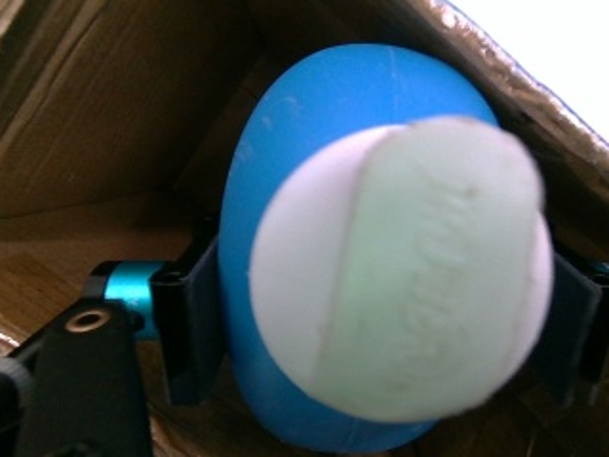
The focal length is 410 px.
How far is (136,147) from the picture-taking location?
0.158 meters

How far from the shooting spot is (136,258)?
14.3 centimetres

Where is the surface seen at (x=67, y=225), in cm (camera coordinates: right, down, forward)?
(-7.2, -0.1, 13.1)

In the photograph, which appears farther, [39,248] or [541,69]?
[541,69]

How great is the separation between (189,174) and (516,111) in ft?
0.633

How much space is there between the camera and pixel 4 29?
0.074 meters

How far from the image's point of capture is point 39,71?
0.292 feet

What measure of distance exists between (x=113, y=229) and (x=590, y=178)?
142mm

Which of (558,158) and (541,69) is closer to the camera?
(558,158)

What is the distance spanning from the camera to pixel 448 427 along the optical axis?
0.140m

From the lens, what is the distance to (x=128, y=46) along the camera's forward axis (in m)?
0.112

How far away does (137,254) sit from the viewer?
0.147 m

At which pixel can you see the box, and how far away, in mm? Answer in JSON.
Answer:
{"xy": [71, 115], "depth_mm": 109}

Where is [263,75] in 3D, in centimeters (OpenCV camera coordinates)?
(-2.1, -8.0, 21.8)

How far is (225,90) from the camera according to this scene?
0.204 metres

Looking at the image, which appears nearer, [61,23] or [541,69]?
[61,23]

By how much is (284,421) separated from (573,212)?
0.076 metres
